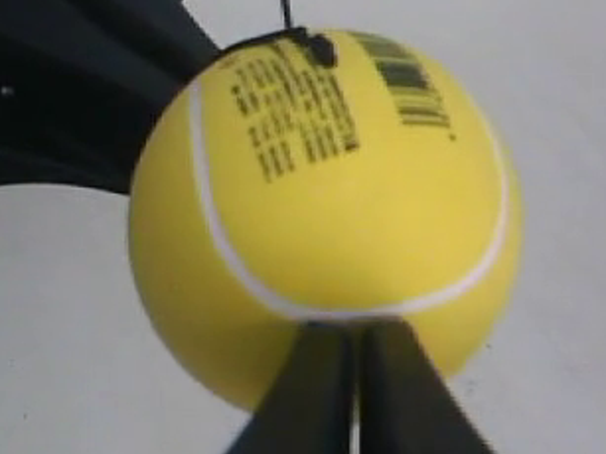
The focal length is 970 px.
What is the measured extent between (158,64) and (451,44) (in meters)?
0.47

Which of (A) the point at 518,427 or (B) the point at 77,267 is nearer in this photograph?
(A) the point at 518,427

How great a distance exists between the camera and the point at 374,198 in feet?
0.38

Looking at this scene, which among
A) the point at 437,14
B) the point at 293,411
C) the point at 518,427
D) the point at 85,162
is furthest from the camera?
the point at 437,14

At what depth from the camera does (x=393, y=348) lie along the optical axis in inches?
4.20

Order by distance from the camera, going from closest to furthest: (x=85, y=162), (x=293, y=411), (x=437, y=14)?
(x=293, y=411) → (x=85, y=162) → (x=437, y=14)

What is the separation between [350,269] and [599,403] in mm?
281

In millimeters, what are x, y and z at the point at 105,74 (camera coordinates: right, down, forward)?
(-37, -29, 184)

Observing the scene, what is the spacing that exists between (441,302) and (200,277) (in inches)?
1.13

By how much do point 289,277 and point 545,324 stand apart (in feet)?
1.02

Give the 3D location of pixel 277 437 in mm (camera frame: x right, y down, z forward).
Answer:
(-2, 19, 90)

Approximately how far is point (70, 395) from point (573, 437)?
0.640ft

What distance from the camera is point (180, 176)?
0.399 ft

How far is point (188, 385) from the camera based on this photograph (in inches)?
15.77

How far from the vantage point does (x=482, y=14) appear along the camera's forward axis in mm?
666

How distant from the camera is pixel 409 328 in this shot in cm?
11.5

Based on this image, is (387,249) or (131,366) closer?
(387,249)

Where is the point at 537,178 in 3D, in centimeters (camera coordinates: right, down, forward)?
(12.0, -2.4, 49.2)

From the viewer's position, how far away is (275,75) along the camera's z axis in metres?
0.13

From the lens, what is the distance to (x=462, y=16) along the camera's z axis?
2.183ft

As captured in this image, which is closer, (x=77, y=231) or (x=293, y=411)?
(x=293, y=411)

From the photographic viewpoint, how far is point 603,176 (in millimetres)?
488

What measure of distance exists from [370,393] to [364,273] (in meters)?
0.02
